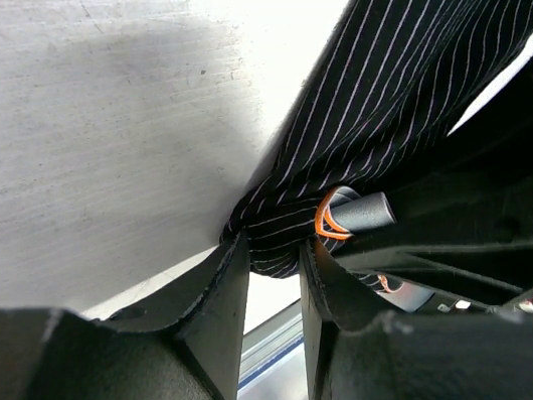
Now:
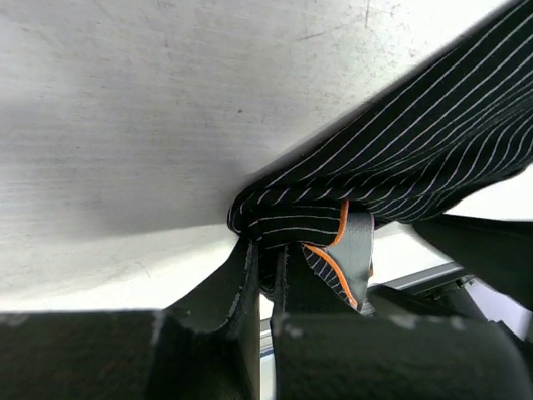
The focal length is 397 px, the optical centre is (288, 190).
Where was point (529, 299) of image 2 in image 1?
moved
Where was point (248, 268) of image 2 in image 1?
on the gripper
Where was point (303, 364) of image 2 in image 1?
on the gripper
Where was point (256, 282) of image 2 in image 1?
on the gripper
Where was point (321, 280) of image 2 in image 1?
on the gripper
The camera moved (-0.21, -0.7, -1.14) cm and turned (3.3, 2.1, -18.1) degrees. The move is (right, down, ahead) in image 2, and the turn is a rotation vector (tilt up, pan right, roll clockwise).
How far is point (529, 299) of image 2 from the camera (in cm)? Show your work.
In image 1: it moved, so can't triangulate
Depth by eye ≈ 18.7 cm
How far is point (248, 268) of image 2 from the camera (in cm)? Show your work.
In image 1: it moves with the camera, so can't triangulate
Depth by eye ≈ 10.4 cm
